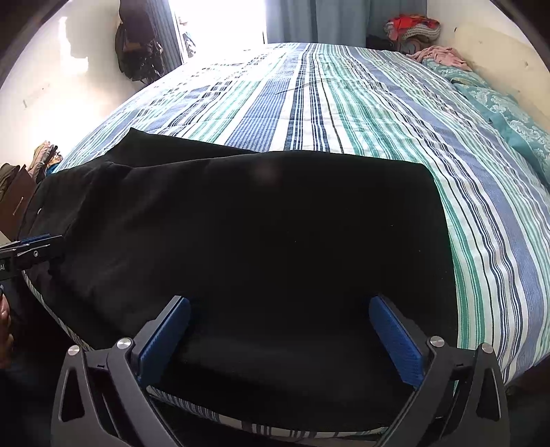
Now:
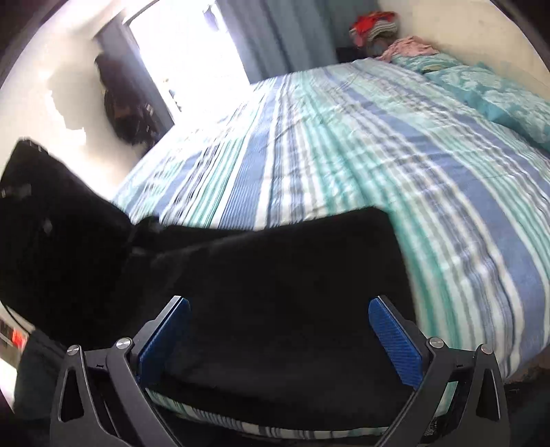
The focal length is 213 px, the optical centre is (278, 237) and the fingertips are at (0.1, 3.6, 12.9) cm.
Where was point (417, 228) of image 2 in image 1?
[449, 208]
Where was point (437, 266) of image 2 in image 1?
[468, 251]
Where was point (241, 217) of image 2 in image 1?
[250, 145]
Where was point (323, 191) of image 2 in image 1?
[351, 142]
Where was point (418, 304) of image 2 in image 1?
[456, 283]
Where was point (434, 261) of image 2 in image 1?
[465, 245]
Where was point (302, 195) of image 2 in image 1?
[326, 140]
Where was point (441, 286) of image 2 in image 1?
[472, 273]
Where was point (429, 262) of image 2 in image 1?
[460, 244]
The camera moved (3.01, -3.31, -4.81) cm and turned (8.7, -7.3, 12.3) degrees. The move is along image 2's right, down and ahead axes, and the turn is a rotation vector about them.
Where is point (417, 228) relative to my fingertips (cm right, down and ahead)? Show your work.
In image 1: (449, 208)
Lens distortion: too large to triangulate
Estimated depth ≈ 18.2 cm
Right of the camera ≈ 14.1 cm
Down from the camera ≈ -0.8 cm
From the fingertips = (right, down, depth) - fingertips = (14.1, -0.8, 18.2) - (0.1, 3.6, 12.9) = (14.0, -4.4, 5.3) cm
Between the fingers? no
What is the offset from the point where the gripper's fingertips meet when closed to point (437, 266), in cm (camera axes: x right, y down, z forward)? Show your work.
In image 1: (468, 251)
Lens distortion: too large to triangulate
Estimated depth ≈ 14.8 cm
Right of the camera ≈ 14.2 cm
Down from the camera ≈ 2.7 cm
From the fingertips = (right, down, depth) - fingertips = (14.2, 2.7, 14.8) - (0.1, 3.6, 12.9) = (14.1, -0.9, 1.9) cm
Between the fingers? no
